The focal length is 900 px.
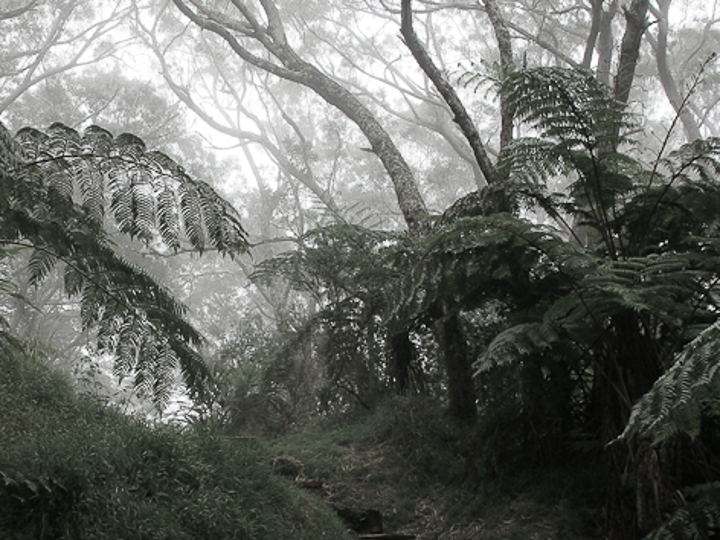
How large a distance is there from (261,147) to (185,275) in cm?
442

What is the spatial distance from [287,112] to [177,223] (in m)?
22.7

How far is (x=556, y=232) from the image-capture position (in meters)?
5.46

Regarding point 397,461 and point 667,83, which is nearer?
point 397,461

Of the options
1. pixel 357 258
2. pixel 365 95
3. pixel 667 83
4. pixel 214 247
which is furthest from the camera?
pixel 365 95

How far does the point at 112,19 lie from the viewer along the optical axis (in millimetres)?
21142

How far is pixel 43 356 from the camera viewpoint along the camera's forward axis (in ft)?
25.8

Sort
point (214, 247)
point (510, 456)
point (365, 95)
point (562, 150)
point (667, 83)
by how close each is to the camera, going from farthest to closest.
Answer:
point (365, 95), point (667, 83), point (510, 456), point (562, 150), point (214, 247)

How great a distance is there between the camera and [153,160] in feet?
12.9

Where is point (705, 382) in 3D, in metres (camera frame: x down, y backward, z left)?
(0.33, -2.73, -0.96)

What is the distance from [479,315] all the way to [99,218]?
425 centimetres

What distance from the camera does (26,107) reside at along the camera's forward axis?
22.2 metres

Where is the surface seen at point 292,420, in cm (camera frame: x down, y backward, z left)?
(154, -917, 70)

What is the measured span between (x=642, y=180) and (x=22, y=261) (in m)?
16.8

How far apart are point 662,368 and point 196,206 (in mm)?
2739

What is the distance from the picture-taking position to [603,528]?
563cm

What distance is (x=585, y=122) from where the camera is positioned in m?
5.47

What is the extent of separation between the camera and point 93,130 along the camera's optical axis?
158 inches

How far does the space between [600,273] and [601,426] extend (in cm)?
138

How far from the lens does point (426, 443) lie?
732 cm

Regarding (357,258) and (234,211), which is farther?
(357,258)

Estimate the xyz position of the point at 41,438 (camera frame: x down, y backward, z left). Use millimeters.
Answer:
(1035, -5295, 1958)
